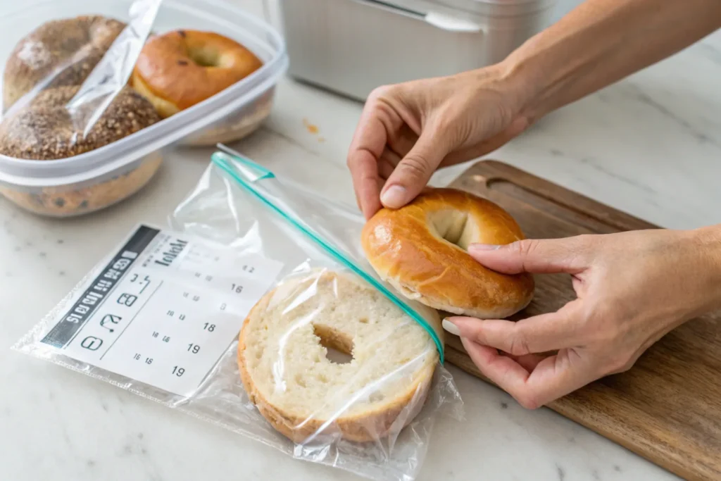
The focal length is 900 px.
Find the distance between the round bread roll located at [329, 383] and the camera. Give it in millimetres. 440 millimetres
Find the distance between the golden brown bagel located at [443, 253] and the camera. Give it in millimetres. 445 millimetres
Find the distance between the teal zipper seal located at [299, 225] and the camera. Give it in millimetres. 510 millimetres
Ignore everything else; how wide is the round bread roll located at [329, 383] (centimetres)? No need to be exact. 10 centimetres
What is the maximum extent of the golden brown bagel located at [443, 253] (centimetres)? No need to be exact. 9 centimetres
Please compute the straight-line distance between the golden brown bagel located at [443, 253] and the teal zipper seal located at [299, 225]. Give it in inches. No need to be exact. 4 inches
